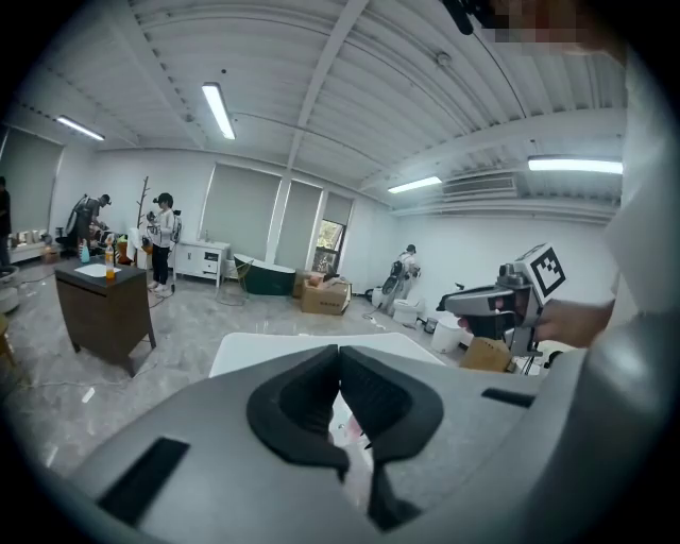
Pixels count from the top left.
tub visible? True or false?
Answer:
true
